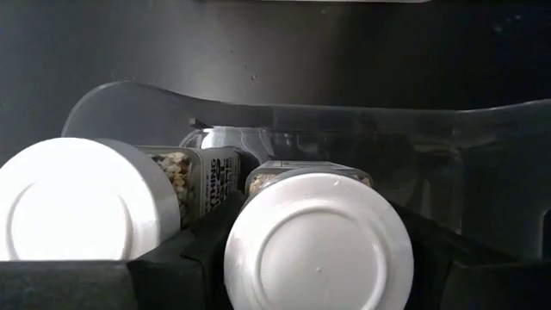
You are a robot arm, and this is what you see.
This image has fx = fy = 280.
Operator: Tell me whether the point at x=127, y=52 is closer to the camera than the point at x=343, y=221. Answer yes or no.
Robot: no
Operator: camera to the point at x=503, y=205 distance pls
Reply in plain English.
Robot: The distance between the camera and the point at x=503, y=205 comes out to 6.8 inches.
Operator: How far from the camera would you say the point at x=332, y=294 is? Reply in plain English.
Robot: Seen from the camera, the point at x=332, y=294 lies at a depth of 2.5 inches.
